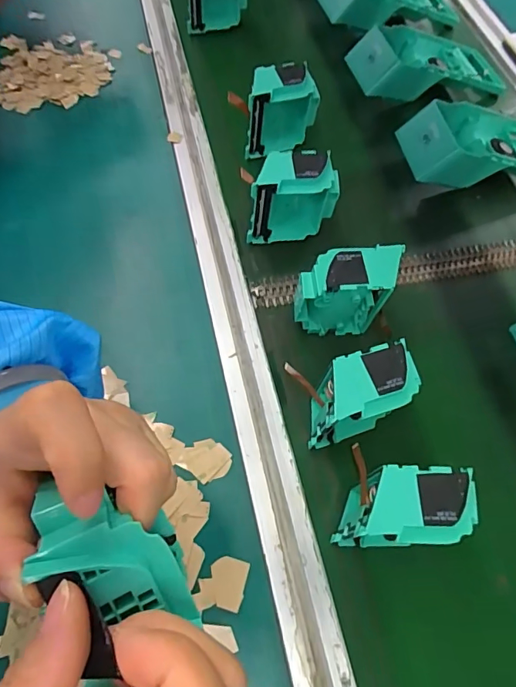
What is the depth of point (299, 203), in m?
0.385
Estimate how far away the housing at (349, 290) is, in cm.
36.2
